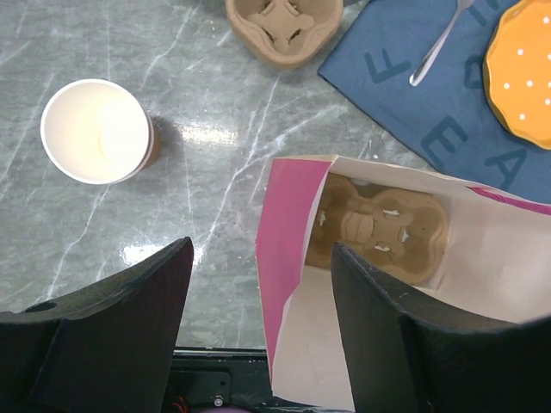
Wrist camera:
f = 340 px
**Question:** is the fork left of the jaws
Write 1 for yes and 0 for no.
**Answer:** 0

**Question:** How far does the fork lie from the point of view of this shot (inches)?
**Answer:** 16.1 inches.

